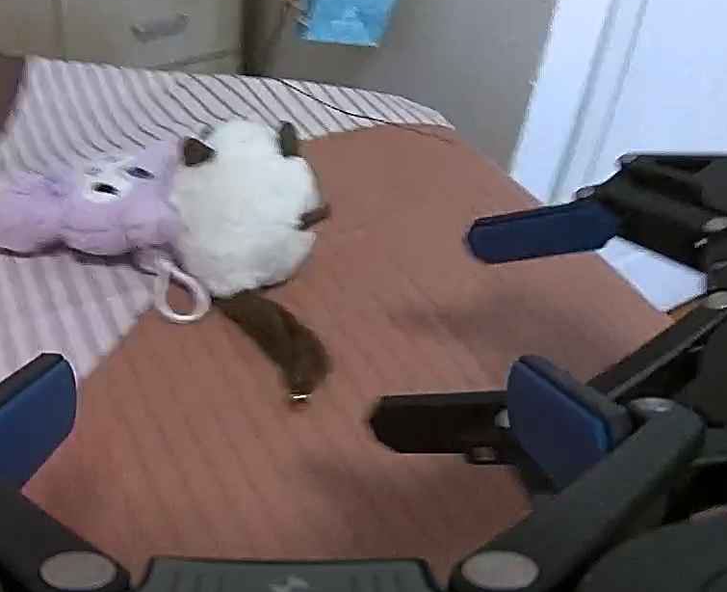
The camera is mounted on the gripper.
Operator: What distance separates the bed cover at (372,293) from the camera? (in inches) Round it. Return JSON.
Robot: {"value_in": 14}
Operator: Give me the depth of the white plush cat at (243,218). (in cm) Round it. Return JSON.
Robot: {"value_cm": 32}
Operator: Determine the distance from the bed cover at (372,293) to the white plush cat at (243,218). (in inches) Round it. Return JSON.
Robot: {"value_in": 3}
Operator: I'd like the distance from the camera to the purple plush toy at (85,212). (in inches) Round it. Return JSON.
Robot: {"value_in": 13}
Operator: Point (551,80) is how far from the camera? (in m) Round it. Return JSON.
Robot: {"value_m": 0.75}
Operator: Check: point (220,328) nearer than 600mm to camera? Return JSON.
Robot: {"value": true}
